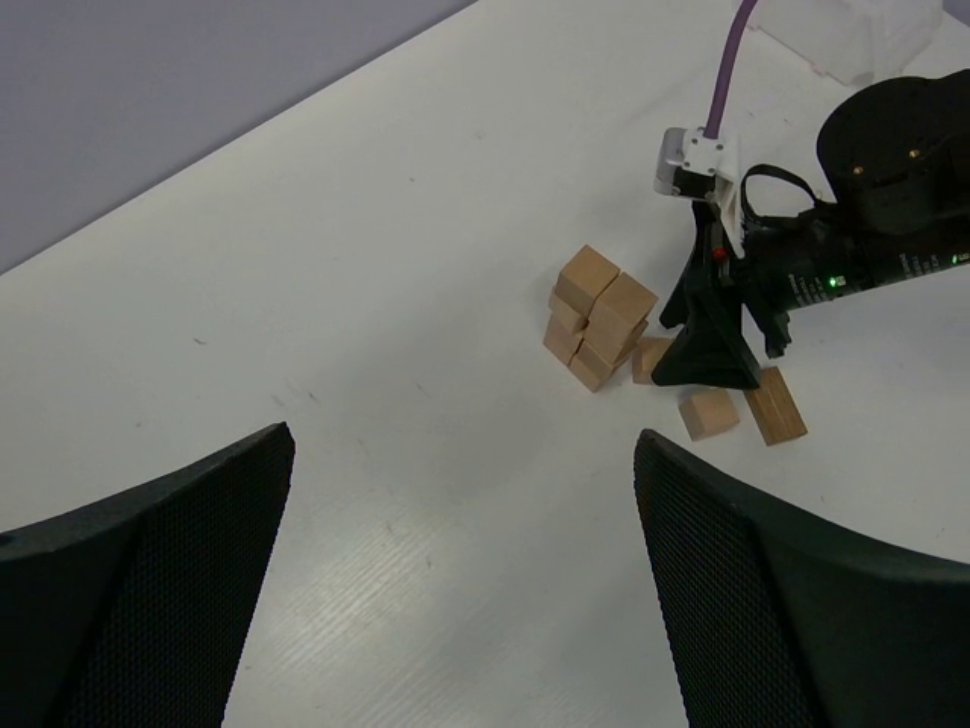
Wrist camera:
Q1. In order to align with the plain cube at pixel (x=708, y=413), should the arm translate left or right?
A1. right

Q2. After a 14 centimeters push forward along its pointing axis, is the end effector still shy of the plain cube at pixel (x=708, y=413)? Return a boolean.
A2. true

